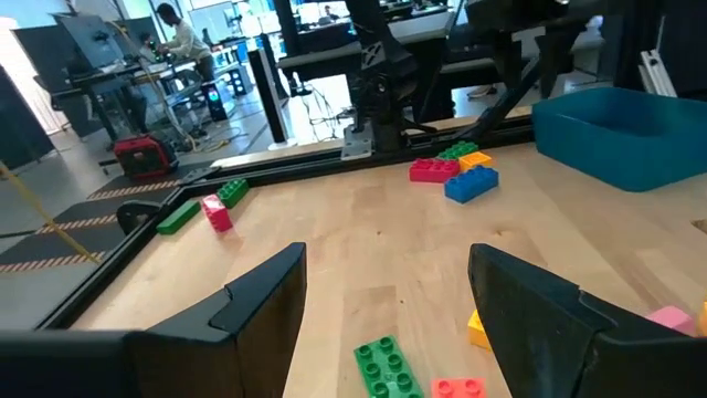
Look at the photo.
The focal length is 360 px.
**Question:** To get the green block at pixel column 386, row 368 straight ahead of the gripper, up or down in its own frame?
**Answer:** down

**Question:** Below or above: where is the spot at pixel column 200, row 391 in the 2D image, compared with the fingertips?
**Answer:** below

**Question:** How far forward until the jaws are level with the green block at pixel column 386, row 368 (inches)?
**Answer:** 3.7 in

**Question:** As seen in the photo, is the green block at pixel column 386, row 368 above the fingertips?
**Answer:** no

